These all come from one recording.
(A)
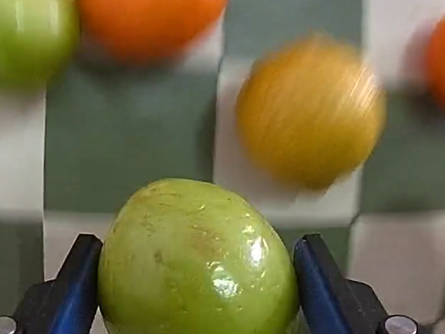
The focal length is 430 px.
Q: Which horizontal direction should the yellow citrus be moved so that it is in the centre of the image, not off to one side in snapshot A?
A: Left.
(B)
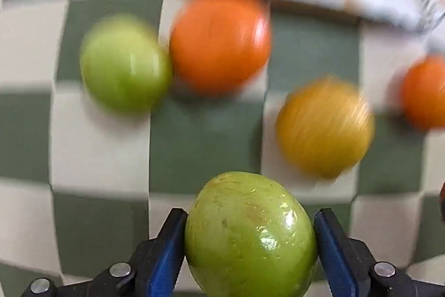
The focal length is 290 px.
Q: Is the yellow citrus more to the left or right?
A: Right.
